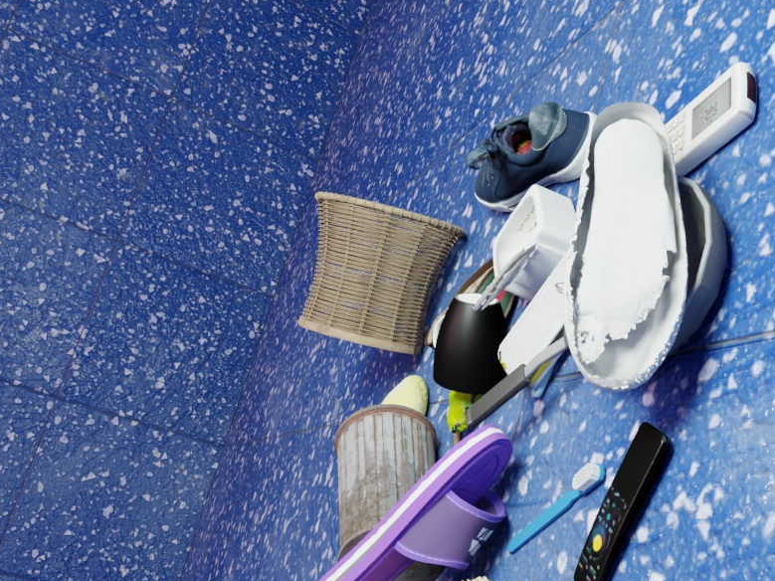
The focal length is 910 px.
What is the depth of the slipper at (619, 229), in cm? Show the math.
Opposite edges: (628, 102), (626, 389)
True span parallel to the image plane ~ 23.2 cm
Span in pixels = sqrt((628 - 626)**2 + (389 - 102)**2) = 287 px
Distance from the camera = focal length * true span / span in pixels = 910 * 23.2 / 287 = 73.6 cm
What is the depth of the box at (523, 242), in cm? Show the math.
Opposite edges: (557, 192), (490, 296)
True span parallel to the image plane ~ 13.8 cm
Span in pixels = sqrt((557 - 490)**2 + (296 - 192)**2) = 124 px
Distance from the camera = focal length * true span / span in pixels = 910 * 13.8 / 124 = 101.3 cm
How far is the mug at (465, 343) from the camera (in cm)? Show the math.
Opposite edges: (470, 292), (470, 394)
True span parallel to the image plane ~ 11.8 cm
Span in pixels = 394 - 292 = 102 px
Distance from the camera = focal length * true span / span in pixels = 910 * 11.8 / 102 = 105.3 cm
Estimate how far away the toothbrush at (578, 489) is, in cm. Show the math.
Opposite edges: (507, 545), (603, 465)
True span parallel to the image plane ~ 11.6 cm
Span in pixels = sqrt((603 - 507)**2 + (545 - 465)**2) = 125 px
Distance from the camera = focal length * true span / span in pixels = 910 * 11.6 / 125 = 84.4 cm
